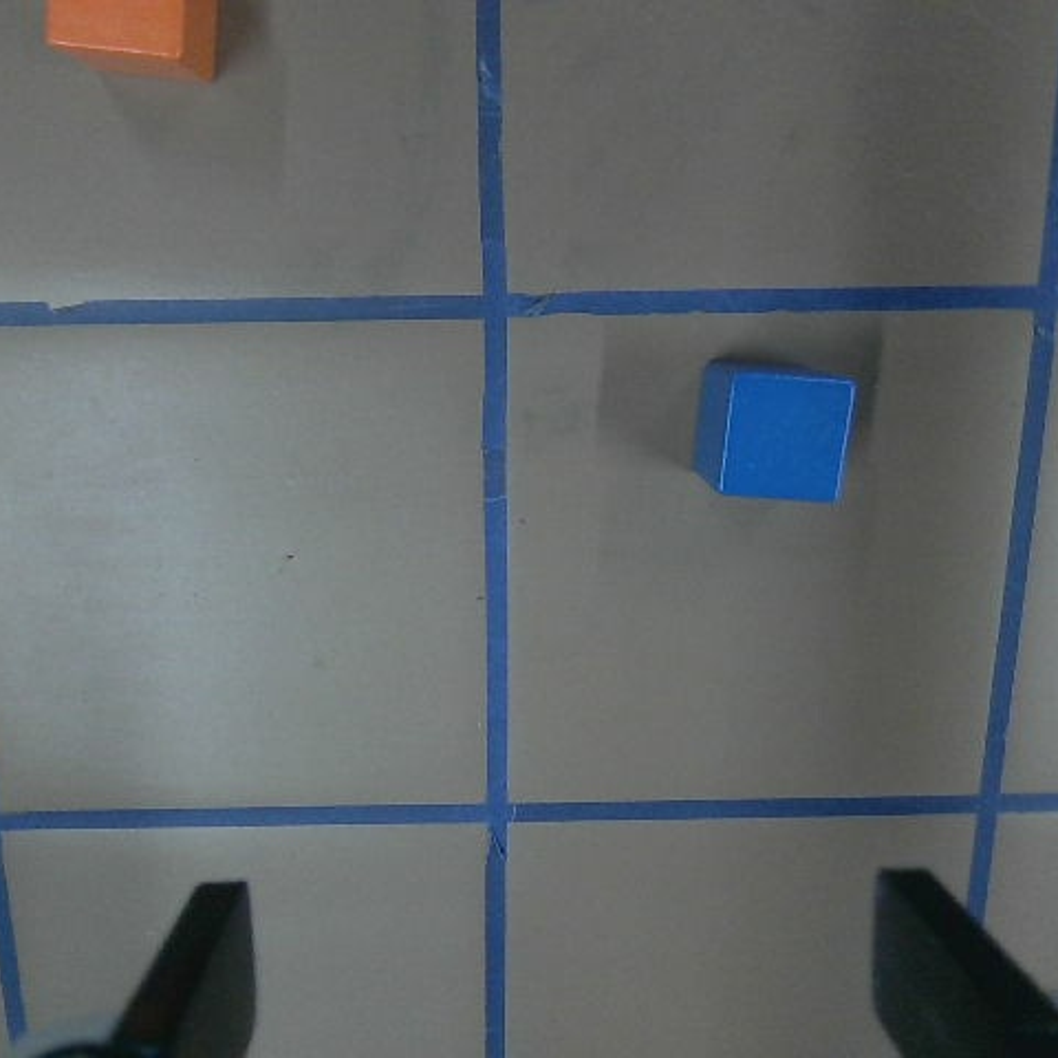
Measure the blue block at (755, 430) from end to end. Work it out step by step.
Real span ≈ 6.0 cm
Opposite edges: (700, 424), (847, 441)
Apparent span = √((847 - 700)² + (441 - 424)²) = 148 px
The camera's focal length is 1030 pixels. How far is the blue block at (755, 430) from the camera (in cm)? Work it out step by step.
Depth = focal length · real span / apparent span = 1030 · 6.0 / 148 = 41.8 cm
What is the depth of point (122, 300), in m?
0.438
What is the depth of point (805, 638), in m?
0.476
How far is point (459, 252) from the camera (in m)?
0.434
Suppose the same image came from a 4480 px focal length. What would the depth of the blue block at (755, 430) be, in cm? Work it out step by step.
Depth = focal length · real span / apparent span = 4480 · 6.0 / 148 = 181.6 cm
